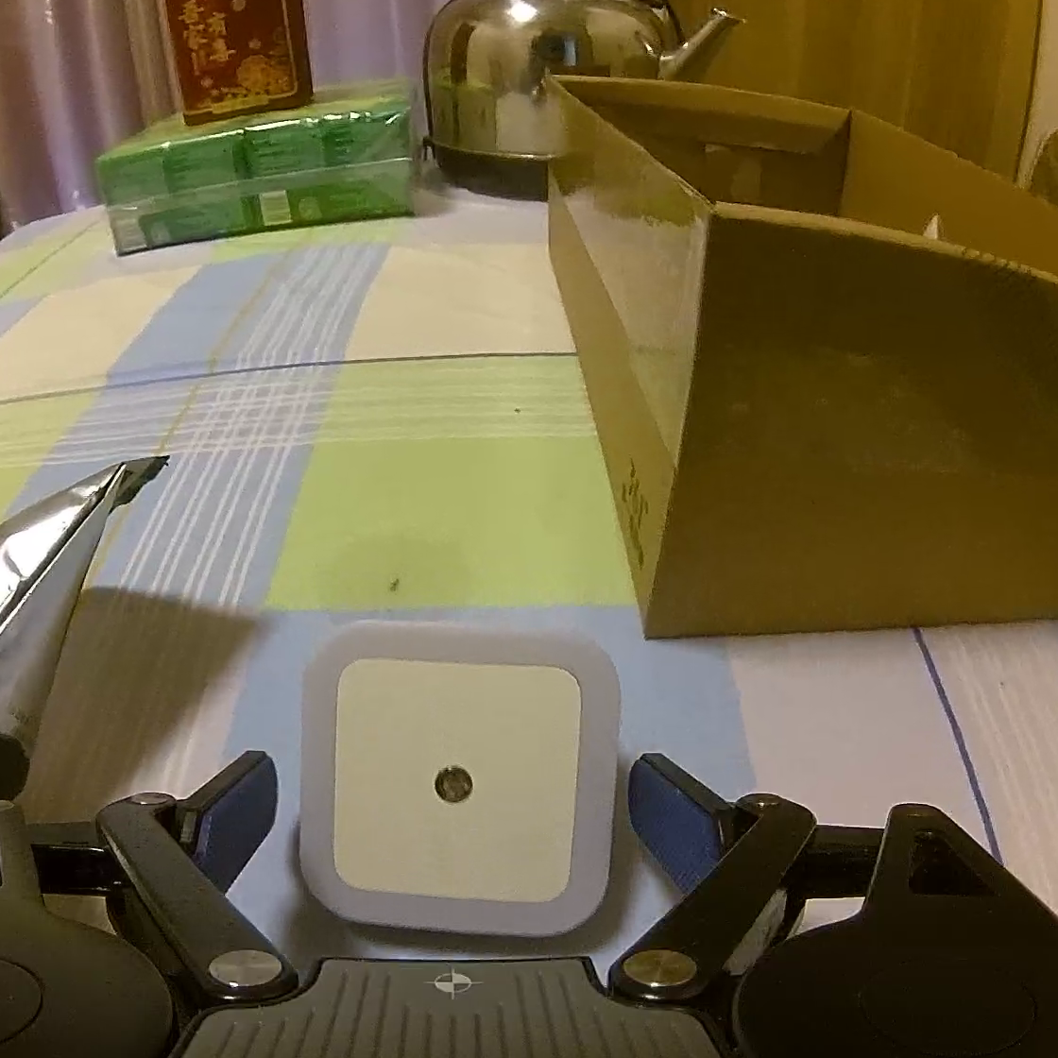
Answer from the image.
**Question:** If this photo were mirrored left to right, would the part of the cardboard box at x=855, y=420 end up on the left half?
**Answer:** Yes

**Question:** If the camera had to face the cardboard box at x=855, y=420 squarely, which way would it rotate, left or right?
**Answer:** Right

